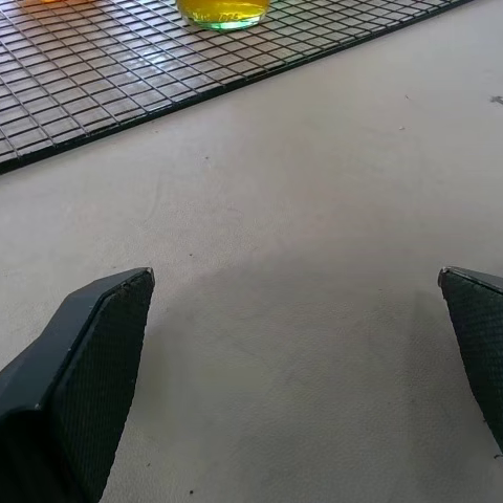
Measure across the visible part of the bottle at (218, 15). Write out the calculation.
True size ≈ 4.5 cm
Edge pixels: (183, 15), (264, 15)
Size in pixels = 264 - 183 = 81 px
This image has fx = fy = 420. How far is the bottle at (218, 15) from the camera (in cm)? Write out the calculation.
Depth = focal length * true size / size in pixels = 420 * 4.5 / 81 = 23.3 cm
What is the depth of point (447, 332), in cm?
10.0
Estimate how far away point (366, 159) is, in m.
0.15
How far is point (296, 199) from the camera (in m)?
0.13
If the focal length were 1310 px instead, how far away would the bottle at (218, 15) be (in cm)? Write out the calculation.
Depth = focal length * true size / size in pixels = 1310 * 4.5 / 81 = 72.8 cm
